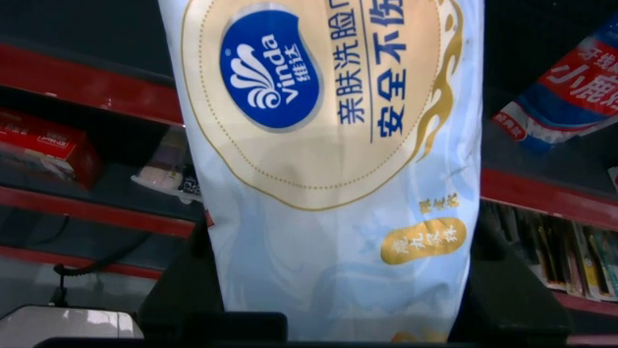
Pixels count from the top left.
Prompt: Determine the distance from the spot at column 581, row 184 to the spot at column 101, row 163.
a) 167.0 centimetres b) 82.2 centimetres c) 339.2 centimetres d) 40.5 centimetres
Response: b

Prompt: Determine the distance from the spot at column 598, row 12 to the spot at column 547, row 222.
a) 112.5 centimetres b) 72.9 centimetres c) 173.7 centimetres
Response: b

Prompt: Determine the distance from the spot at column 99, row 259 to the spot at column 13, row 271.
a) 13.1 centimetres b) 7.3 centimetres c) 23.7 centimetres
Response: c

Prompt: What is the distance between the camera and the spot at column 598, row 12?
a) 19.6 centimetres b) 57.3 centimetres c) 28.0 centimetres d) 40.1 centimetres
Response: c

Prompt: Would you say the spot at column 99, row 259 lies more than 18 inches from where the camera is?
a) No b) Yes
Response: b

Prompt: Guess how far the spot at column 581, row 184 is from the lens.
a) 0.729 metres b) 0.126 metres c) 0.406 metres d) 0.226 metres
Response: c

